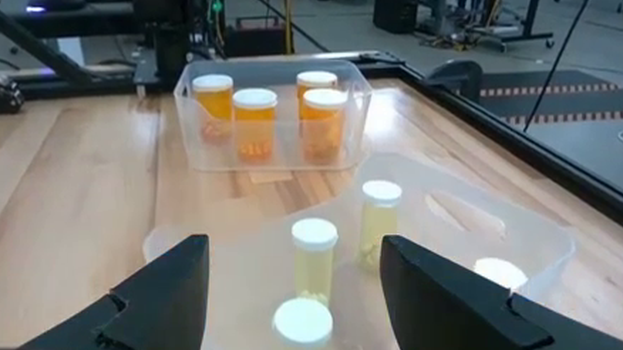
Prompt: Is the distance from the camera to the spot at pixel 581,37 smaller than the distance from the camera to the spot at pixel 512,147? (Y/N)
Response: N.

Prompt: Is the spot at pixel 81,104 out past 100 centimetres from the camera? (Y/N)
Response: N.

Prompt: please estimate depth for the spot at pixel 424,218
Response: Around 42.8 centimetres.

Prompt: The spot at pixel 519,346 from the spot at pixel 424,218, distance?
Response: Around 37.1 centimetres.

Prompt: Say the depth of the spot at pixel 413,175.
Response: Around 34.8 centimetres.

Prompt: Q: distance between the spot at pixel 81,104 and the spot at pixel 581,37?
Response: Around 573.2 centimetres.

